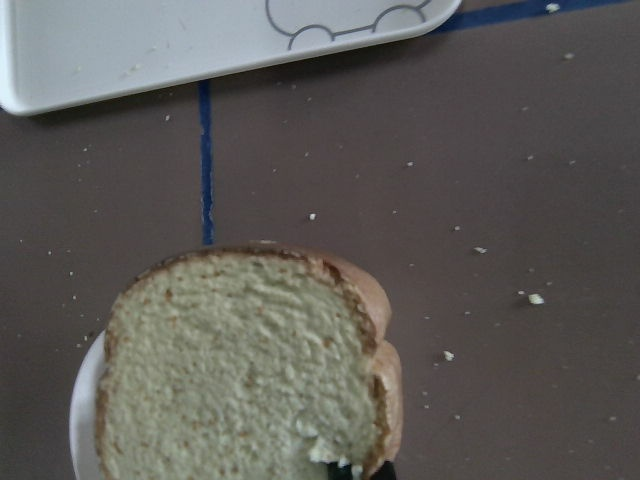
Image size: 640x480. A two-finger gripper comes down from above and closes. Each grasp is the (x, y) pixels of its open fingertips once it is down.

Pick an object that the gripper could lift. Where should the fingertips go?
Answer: [[373, 18], [373, 63]]

